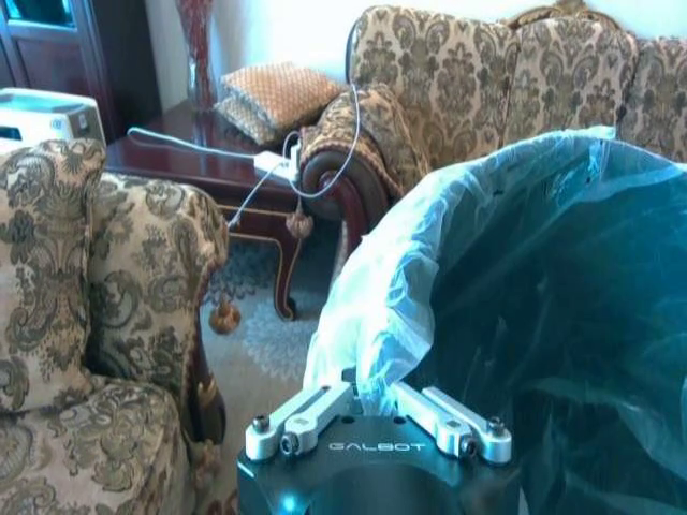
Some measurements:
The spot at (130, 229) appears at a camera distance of 76 centimetres.
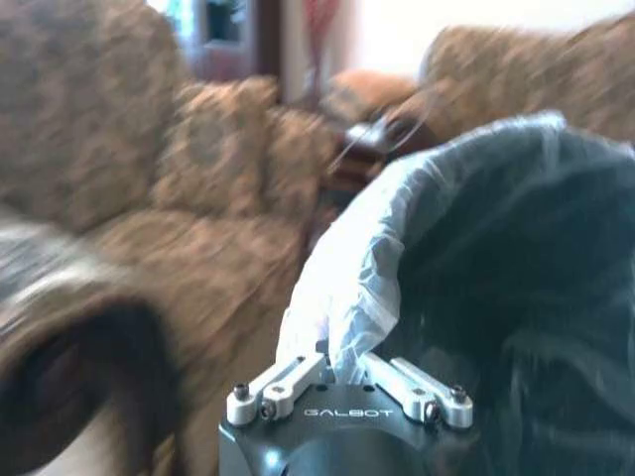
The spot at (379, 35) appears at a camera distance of 157 centimetres.
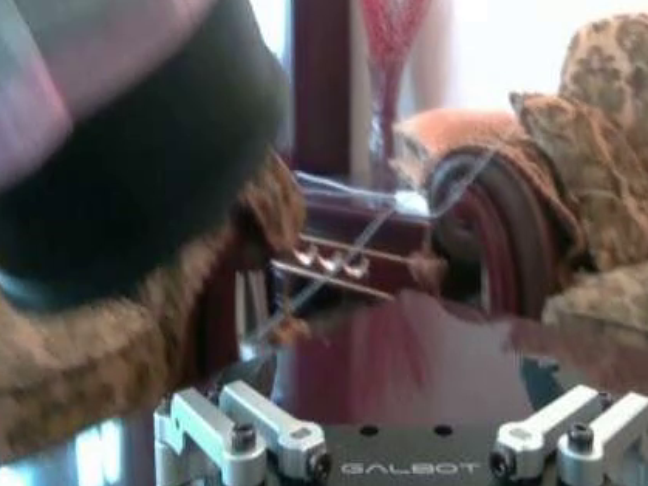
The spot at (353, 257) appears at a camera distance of 155 centimetres.
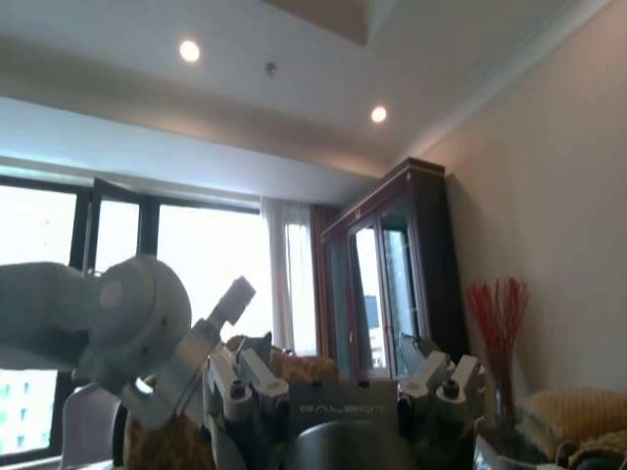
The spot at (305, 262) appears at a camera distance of 323 centimetres.
